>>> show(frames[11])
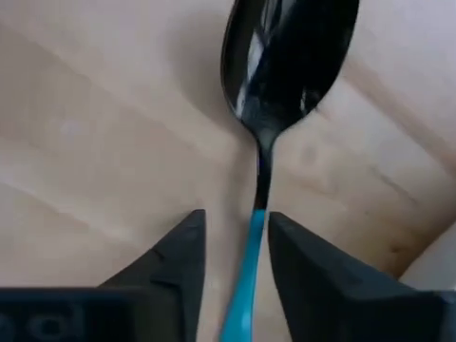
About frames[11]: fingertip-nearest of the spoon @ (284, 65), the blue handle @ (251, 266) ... the blue handle
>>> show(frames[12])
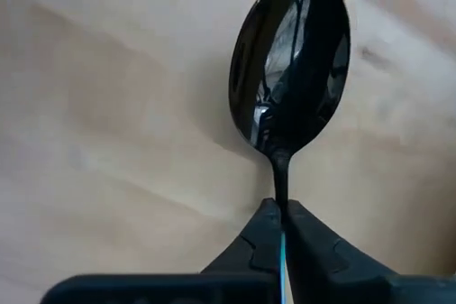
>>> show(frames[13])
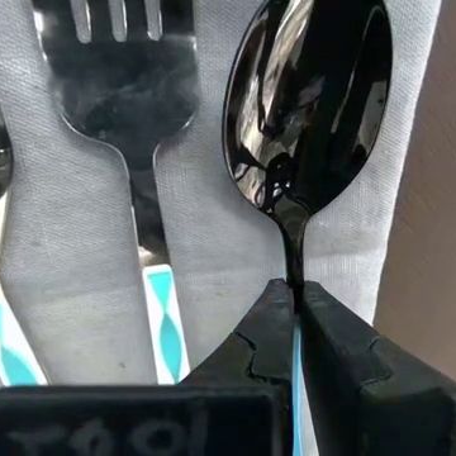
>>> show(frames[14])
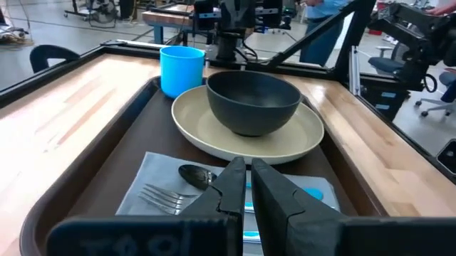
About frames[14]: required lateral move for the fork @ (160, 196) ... left
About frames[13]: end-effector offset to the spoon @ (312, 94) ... right 0.0 inches, then up 2.1 inches, then back 0.2 inches
